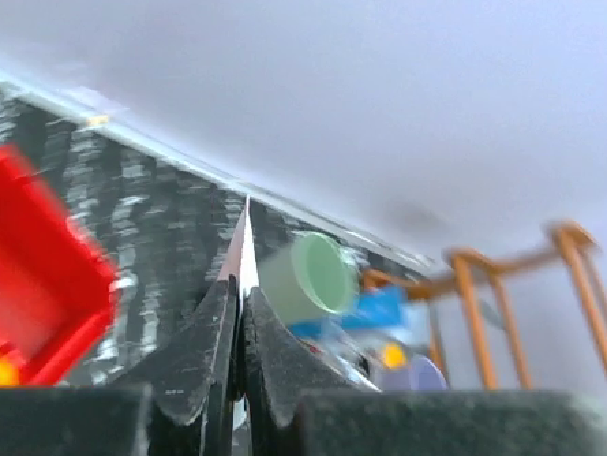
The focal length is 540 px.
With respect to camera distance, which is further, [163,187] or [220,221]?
[220,221]

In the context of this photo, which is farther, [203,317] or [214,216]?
[214,216]

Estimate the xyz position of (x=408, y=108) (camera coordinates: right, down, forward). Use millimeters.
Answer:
(136, -156, 718)

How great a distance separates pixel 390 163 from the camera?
82.2 cm

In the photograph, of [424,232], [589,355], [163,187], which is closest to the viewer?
[163,187]

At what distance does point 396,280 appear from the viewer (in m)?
0.90

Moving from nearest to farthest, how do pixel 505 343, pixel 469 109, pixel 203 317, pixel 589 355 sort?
pixel 203 317 < pixel 469 109 < pixel 505 343 < pixel 589 355

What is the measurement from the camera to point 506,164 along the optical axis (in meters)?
0.88

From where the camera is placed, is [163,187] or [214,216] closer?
[163,187]

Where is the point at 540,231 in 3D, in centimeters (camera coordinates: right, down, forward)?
(43.2, 0.6, 102.8)

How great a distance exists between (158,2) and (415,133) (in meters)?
0.40

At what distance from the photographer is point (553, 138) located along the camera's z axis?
2.738 ft

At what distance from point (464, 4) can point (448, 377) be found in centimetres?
63.1

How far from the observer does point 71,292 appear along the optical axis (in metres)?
0.46

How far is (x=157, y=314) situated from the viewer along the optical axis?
1.838ft

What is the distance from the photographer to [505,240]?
1067 millimetres

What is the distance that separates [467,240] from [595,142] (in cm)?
32.6

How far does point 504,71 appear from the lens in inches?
26.91

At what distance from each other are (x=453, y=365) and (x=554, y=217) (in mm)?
324

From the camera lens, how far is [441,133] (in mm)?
778

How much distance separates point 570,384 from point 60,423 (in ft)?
3.32

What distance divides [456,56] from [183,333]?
2.044 feet

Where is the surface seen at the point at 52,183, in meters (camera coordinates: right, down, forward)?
(-0.257, -0.045, 0.522)
